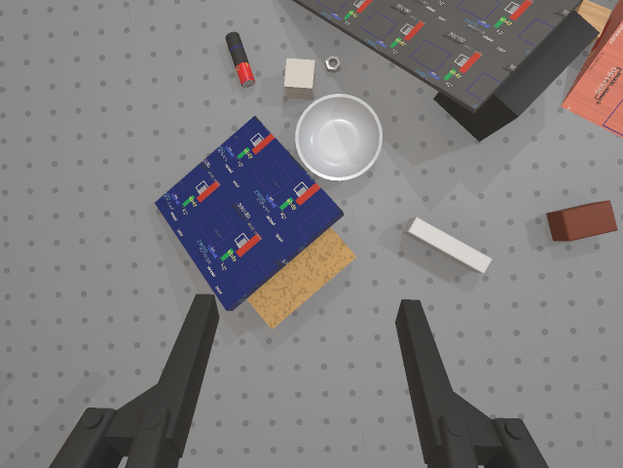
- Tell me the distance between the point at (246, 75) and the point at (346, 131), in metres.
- 0.109 meters
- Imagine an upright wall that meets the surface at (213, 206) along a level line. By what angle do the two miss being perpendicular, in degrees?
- 17 deg
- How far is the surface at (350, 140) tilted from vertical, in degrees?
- 90 deg
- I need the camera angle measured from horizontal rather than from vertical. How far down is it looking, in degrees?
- 88 deg
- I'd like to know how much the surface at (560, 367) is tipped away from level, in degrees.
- 0 deg
